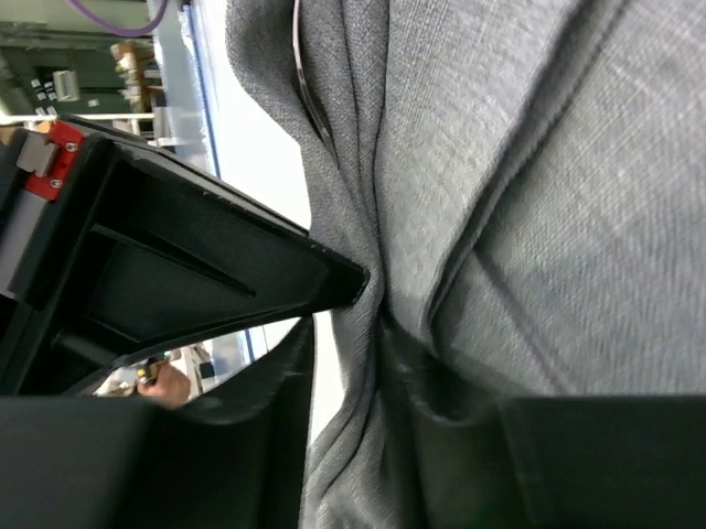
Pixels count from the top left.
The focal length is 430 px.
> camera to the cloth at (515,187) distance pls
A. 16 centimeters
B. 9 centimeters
B
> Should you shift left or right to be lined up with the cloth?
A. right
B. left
A
